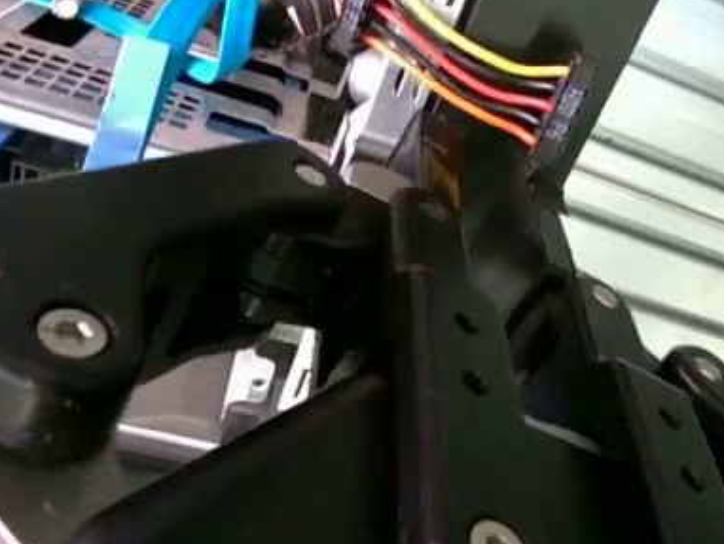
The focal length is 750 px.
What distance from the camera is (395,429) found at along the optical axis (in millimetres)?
81

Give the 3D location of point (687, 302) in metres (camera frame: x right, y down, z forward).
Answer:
(0.182, 0.017, 0.407)

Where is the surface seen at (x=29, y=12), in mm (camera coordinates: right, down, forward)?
(-107, -84, 246)

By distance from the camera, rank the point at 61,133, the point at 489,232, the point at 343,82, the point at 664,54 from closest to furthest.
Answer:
the point at 489,232, the point at 61,133, the point at 343,82, the point at 664,54

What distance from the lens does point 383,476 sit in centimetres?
7.6

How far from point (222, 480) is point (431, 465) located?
0.062 feet

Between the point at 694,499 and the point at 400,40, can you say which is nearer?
the point at 694,499

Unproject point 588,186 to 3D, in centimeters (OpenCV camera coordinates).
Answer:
(11.4, -4.3, 36.7)

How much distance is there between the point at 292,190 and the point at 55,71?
5.61 inches

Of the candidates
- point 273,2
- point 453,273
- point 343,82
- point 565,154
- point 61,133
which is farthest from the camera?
point 273,2

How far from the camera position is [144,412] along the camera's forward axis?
231mm

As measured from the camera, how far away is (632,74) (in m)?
0.335

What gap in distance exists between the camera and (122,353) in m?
0.071

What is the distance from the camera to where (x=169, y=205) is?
3.64 inches

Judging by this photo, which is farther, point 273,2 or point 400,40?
point 273,2

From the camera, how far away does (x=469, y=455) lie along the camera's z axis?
0.241ft

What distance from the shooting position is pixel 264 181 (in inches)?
4.18

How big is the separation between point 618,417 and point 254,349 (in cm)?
14.2

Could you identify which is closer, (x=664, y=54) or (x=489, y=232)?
(x=489, y=232)

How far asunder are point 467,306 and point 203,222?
0.114ft

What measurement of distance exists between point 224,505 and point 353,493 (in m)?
0.013

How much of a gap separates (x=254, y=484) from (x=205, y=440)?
16.4cm

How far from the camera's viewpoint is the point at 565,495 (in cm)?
8.3
